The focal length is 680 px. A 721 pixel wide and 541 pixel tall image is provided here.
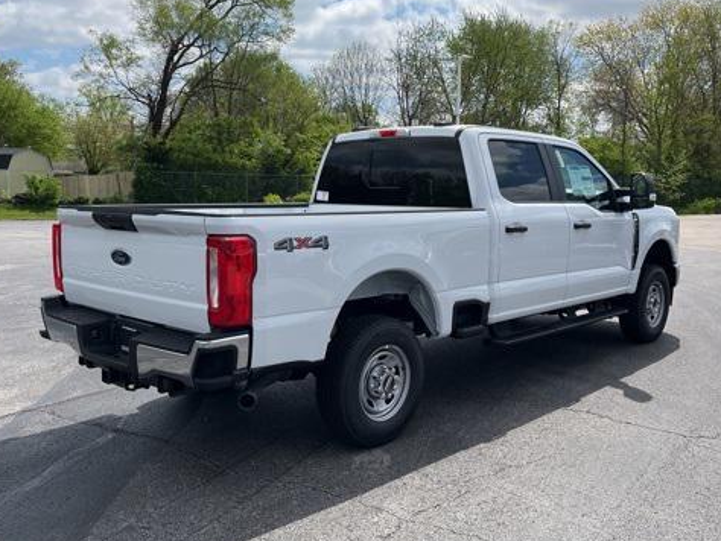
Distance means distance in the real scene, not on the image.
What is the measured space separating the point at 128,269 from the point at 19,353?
3.58 metres

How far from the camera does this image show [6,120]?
54.6 metres

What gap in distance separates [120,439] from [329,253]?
202 cm

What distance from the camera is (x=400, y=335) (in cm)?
442

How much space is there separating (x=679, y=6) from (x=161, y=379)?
47.3 meters

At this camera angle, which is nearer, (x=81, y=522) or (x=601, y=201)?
(x=81, y=522)

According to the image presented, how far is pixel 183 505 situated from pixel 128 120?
49.4m

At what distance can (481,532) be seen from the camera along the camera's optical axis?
3432 mm

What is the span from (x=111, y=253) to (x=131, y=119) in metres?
40.0

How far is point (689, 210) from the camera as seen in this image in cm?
3976

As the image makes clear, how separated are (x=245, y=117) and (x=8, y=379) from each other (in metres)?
33.5

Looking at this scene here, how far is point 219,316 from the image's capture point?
359cm

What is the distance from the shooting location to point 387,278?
455 cm

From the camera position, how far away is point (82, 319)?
4.27m

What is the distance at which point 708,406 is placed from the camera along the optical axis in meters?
5.33

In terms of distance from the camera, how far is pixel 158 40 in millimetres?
35965

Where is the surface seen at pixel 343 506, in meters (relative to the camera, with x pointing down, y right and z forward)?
(1.26, -0.09, 3.70)

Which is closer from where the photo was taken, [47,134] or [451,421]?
[451,421]

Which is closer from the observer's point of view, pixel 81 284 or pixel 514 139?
pixel 81 284

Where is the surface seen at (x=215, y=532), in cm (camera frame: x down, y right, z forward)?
(129, -72, 344)

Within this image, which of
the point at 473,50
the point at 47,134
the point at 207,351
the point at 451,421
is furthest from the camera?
the point at 47,134

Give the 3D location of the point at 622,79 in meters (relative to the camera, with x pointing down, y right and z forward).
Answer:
(-12.58, 17.29, 44.33)

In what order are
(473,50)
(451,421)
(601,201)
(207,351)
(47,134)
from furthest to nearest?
(47,134) → (473,50) → (601,201) → (451,421) → (207,351)
